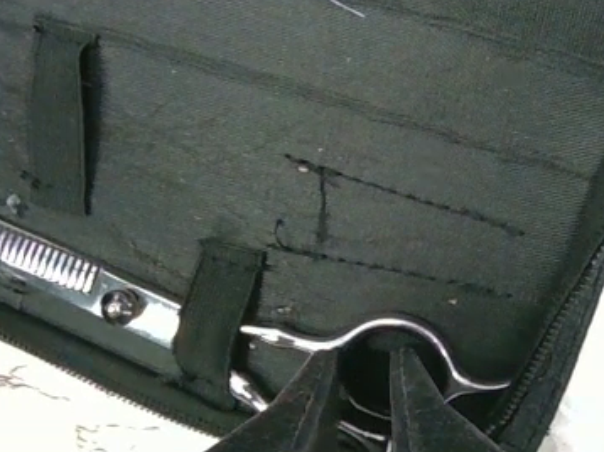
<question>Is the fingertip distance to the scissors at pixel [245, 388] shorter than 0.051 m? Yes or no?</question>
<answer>yes</answer>
